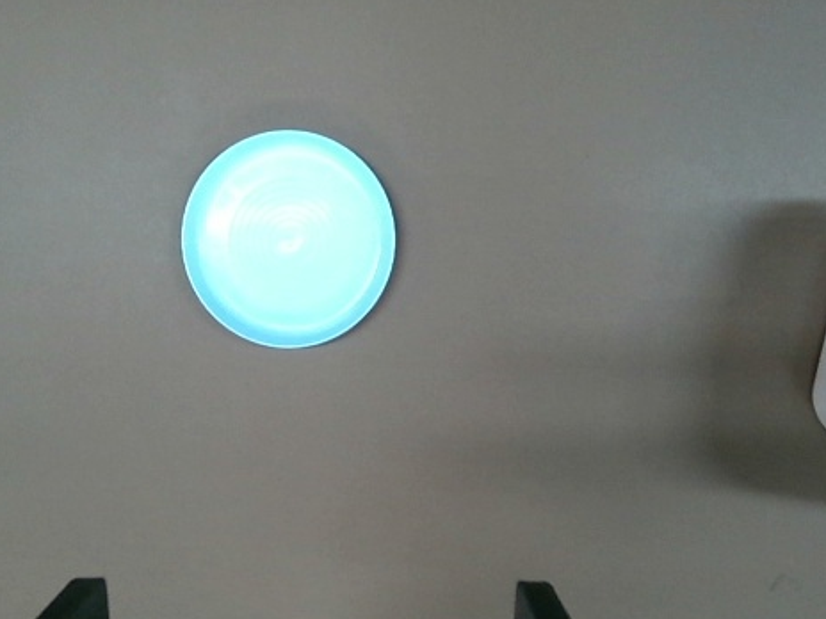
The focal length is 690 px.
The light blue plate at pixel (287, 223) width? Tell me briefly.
For the light blue plate at pixel (287, 223), the width is 18.4 centimetres.

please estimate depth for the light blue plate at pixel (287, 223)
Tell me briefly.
Along the camera's viewing axis, the light blue plate at pixel (287, 223) is 60.1 centimetres out.

